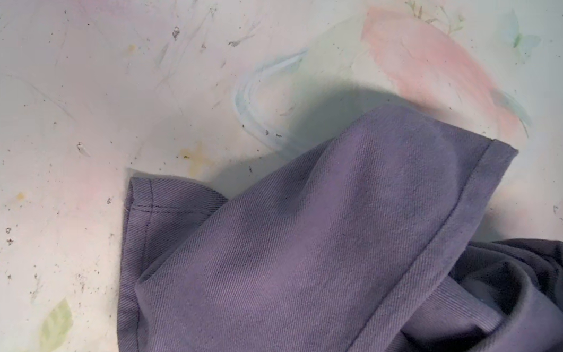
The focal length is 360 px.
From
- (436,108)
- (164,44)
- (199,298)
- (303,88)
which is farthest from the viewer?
(436,108)

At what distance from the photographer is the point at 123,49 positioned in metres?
0.235

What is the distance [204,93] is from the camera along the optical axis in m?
0.251

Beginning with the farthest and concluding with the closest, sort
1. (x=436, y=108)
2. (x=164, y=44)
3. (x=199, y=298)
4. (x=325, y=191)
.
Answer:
1. (x=436, y=108)
2. (x=164, y=44)
3. (x=325, y=191)
4. (x=199, y=298)

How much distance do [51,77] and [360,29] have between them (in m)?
0.232

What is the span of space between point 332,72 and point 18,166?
229 millimetres

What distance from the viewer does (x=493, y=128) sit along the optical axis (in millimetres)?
351

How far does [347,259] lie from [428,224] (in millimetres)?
46

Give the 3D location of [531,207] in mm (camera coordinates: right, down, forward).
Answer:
(218, 29, 354)

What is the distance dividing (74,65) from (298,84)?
6.15 inches

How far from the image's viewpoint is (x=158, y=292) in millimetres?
181

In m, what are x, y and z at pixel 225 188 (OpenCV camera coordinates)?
(-0.040, 0.009, 0.244)

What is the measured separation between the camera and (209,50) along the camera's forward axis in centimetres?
25.8

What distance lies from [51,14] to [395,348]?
288 millimetres

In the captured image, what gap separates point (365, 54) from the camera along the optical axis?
1.015ft

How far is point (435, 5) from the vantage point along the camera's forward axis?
347mm

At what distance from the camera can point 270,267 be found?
196 millimetres

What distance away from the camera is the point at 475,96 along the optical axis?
13.72 inches

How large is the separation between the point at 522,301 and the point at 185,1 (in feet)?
0.887

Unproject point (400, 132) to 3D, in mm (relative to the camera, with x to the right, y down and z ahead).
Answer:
(69, -22, 232)

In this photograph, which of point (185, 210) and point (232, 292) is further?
point (185, 210)

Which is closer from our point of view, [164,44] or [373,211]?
[373,211]

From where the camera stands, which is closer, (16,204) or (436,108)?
(16,204)
